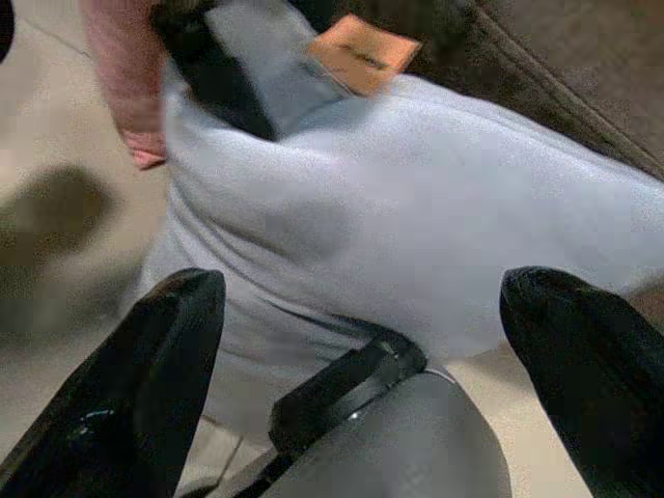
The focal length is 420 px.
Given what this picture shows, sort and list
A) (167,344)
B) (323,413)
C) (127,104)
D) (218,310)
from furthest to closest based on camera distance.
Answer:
(127,104) → (323,413) → (218,310) → (167,344)

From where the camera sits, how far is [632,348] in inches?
2.50

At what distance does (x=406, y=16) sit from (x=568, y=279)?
23.0 cm

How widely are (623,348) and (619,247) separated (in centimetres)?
17.7

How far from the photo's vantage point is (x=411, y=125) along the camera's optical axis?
20.1 centimetres

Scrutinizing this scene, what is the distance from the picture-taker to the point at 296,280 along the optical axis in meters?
0.229

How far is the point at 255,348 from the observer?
0.877ft

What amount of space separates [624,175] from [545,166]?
0.131 feet

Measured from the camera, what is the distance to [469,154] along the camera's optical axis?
0.663 ft

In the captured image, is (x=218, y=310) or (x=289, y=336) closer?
(x=218, y=310)

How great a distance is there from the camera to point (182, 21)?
0.182m

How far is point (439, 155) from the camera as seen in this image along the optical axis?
0.201 metres

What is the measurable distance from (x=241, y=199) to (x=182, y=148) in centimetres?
3.9

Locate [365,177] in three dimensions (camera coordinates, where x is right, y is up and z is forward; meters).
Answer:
(0.017, 0.033, 0.197)

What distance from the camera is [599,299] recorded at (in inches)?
2.95

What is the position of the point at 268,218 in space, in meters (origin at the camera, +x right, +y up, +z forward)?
(-0.031, 0.015, 0.210)

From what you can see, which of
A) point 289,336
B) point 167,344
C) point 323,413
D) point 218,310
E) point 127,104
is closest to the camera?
point 167,344

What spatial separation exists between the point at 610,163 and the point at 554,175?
0.033 meters

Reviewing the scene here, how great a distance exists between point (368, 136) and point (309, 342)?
12.5 centimetres

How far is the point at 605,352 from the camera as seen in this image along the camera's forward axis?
0.220 feet

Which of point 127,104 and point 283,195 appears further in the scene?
point 127,104

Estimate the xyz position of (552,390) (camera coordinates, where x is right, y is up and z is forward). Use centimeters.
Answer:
(4.5, -2.9, 8.4)

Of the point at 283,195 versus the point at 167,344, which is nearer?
the point at 167,344
